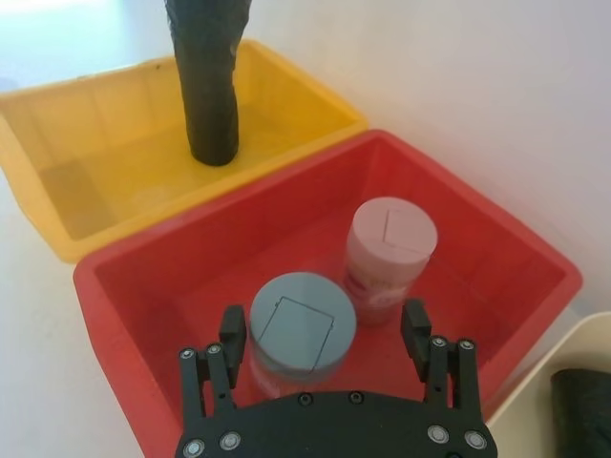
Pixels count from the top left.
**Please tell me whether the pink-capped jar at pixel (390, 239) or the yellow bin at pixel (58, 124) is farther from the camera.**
The more distant is the yellow bin.

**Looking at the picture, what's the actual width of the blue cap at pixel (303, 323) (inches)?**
Something like 1.9 in.

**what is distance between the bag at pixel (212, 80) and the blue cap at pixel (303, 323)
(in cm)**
20.1 cm or so.

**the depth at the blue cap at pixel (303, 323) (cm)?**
The blue cap at pixel (303, 323) sits about 16.7 cm away.

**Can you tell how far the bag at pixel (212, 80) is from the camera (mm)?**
The camera is 278 mm from the bag at pixel (212, 80).

